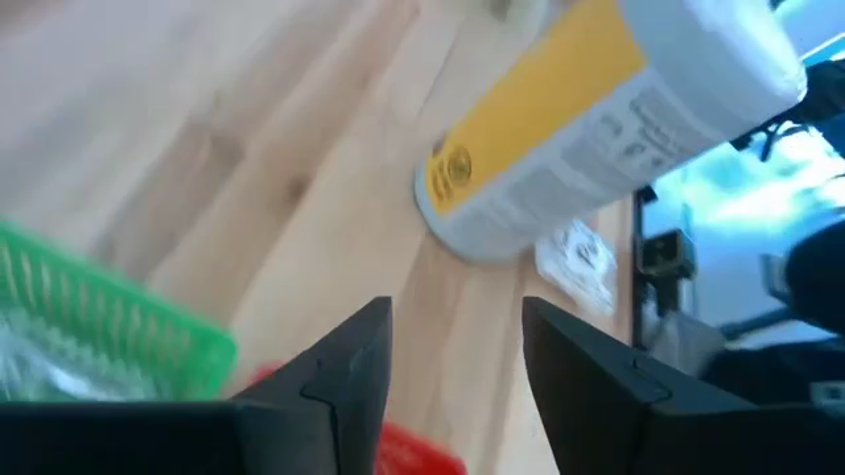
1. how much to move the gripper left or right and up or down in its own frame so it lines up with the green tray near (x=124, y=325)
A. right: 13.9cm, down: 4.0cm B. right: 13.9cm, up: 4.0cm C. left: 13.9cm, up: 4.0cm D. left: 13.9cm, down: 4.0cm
D
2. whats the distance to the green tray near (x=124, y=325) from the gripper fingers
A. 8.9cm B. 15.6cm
B
